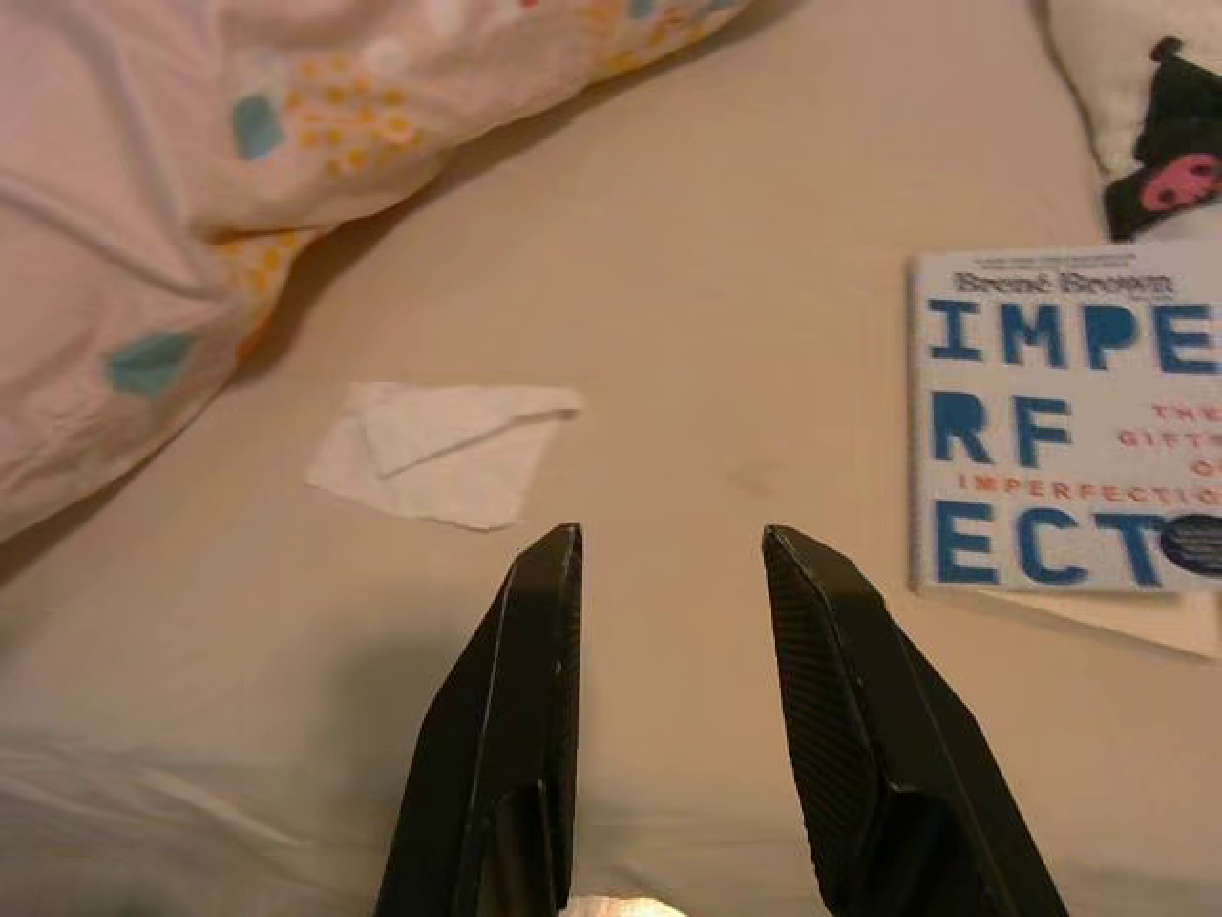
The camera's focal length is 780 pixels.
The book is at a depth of 339 mm.
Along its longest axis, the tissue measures 103 mm.
